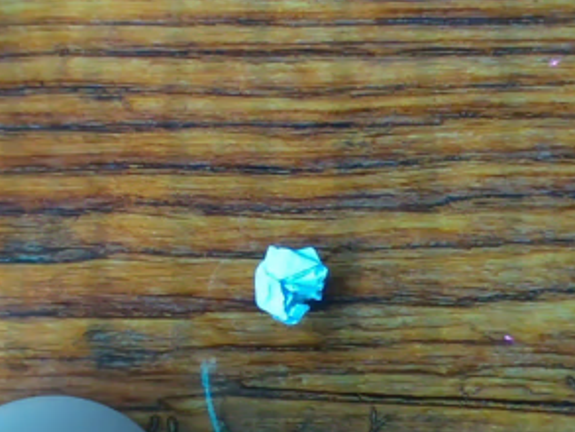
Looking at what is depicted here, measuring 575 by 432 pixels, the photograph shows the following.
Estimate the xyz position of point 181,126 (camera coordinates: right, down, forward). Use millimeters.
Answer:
(-51, -43, 422)

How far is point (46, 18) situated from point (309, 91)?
12.9cm

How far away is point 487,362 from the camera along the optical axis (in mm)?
426

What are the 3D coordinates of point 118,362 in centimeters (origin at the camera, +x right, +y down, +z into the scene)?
(-8.0, 7.0, 42.0)

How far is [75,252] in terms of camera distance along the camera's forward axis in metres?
0.42

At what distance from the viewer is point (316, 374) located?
1.388 feet

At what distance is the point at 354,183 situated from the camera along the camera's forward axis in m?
0.42

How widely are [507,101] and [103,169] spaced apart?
0.643ft

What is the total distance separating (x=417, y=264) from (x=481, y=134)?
0.07 m

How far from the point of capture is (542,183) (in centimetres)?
42.8

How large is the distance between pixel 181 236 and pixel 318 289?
71 mm

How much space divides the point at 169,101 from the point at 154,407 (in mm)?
146

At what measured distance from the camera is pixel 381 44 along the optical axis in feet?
1.40

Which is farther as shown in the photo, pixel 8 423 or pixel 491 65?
pixel 491 65

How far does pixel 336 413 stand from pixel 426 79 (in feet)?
0.54

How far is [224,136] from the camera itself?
0.42 m

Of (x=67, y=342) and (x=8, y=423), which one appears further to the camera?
(x=67, y=342)

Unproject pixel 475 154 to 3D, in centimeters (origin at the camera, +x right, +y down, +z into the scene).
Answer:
(9.0, -3.0, 42.7)

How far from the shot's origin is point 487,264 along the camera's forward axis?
1.399ft

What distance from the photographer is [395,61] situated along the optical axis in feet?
1.40

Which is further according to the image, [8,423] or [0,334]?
[0,334]
